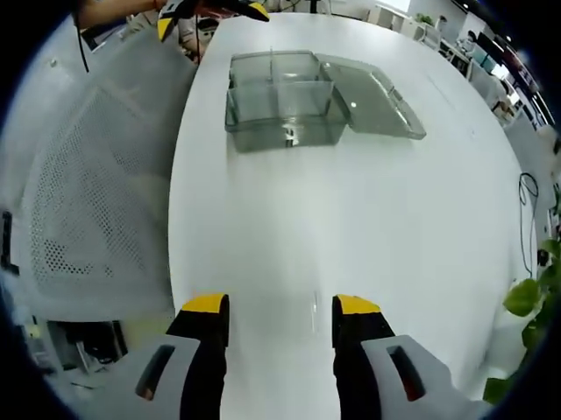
Estimate how far the point at (353, 120) lies from the point at (137, 189) in the physical scene. approximately 22.5 cm
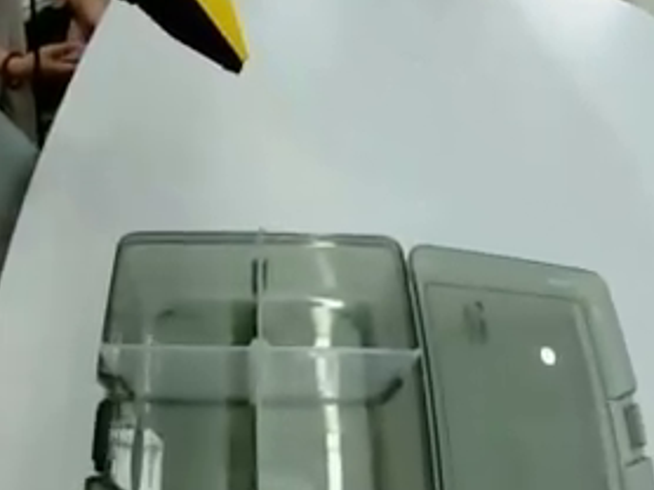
Estimate how far the point at (88, 411) lies from the point at (281, 354) in the physical scene. approximately 9.4 cm
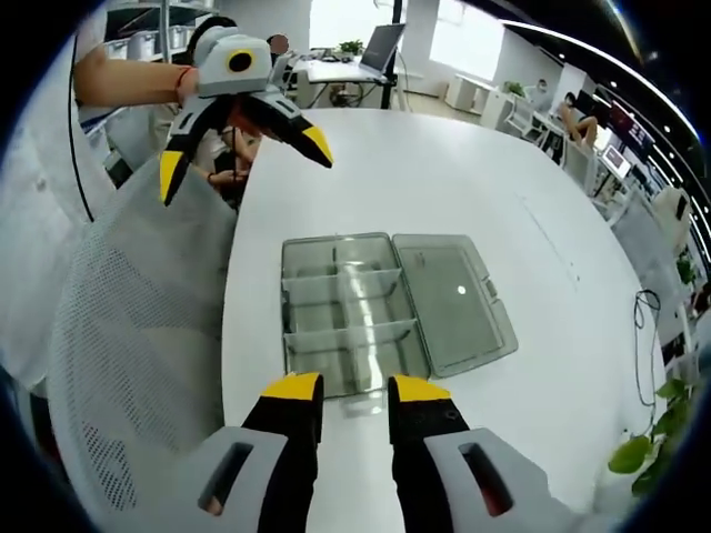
Estimate how far the point at (342, 465) lies from the point at (174, 241) in the physical scene. approximately 30.0 cm
